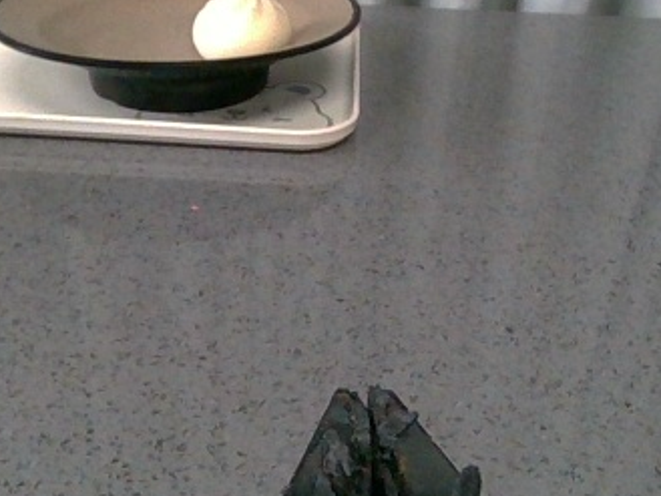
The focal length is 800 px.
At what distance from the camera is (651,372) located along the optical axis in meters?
0.290

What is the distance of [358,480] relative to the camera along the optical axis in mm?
80

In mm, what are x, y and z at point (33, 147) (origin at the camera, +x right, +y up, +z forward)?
(-161, 54, 422)

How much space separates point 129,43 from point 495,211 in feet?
0.882

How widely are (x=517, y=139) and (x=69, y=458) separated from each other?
0.317 metres

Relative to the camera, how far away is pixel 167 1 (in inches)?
22.12

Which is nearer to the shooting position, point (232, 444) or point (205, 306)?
point (232, 444)

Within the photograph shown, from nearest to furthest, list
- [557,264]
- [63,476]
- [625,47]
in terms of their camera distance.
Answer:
[63,476]
[557,264]
[625,47]

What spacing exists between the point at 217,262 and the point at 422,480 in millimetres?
263

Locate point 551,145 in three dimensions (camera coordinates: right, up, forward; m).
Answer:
(0.123, 0.058, 0.456)

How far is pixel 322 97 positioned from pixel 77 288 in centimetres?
23.2

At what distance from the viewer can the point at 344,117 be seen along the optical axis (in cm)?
46.4

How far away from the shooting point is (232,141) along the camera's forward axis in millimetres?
425

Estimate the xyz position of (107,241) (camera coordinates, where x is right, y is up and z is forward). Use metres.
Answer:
(-0.098, 0.003, 0.346)

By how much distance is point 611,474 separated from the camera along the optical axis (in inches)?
9.70

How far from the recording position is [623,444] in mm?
259

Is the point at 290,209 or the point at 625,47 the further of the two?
the point at 625,47

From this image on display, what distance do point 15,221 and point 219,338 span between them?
0.424ft

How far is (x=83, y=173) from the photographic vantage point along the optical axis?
0.399 metres

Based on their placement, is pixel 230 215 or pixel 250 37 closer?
pixel 230 215

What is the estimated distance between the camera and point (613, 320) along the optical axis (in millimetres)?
317

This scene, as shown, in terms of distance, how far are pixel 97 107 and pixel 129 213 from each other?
5.10 inches

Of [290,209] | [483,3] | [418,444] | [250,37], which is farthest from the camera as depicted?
[483,3]
